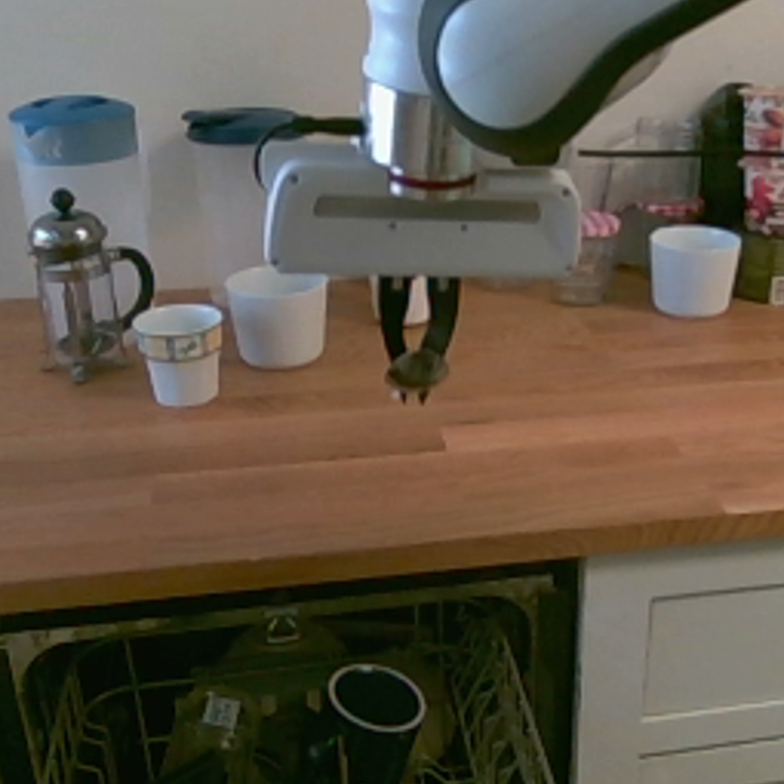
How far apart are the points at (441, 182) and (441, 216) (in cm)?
3.1
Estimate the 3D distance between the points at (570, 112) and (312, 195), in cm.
21.9
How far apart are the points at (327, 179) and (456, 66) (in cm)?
18.3
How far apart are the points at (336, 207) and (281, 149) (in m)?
0.049
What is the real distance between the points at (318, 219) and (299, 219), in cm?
1.2
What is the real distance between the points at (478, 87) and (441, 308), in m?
0.247
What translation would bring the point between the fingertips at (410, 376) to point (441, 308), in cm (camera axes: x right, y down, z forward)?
2.3, -4.5, -3.8
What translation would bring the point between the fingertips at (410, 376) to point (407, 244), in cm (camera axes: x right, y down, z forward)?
0.2, -8.3, -7.5
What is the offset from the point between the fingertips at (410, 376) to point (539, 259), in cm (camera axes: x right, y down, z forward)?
8.9, -7.6, -5.6
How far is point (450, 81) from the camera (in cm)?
61.7
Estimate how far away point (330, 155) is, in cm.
76.5
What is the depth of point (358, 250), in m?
0.800
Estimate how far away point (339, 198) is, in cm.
78.2
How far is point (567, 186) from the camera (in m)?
0.790
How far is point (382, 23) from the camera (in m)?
0.720
